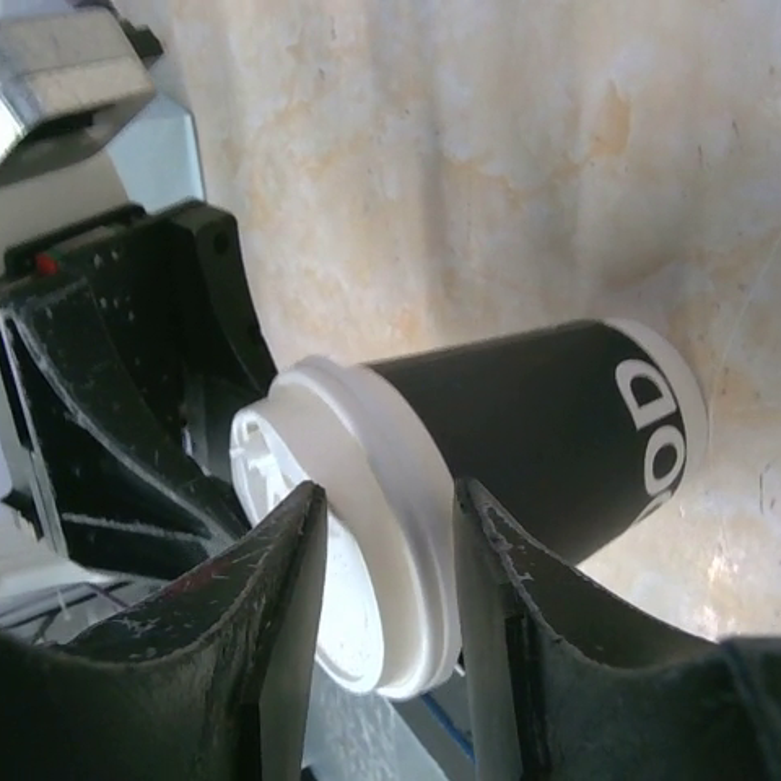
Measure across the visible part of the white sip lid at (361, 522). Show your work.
Actual size ≈ 8.3 cm
Opposite edges: (288, 372), (441, 683)
Size in the image = √((441 − 288)² + (683 − 372)²) = 347 px
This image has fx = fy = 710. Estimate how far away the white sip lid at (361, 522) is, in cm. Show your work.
Depth = focal length × actual size / size in the image = 710 × 8.3 / 347 = 17.0 cm
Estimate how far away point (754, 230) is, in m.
0.177
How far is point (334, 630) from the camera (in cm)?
17.7
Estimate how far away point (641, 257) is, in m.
0.211
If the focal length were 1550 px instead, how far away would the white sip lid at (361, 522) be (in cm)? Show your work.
Depth = focal length × actual size / size in the image = 1550 × 8.3 / 347 = 37.1 cm
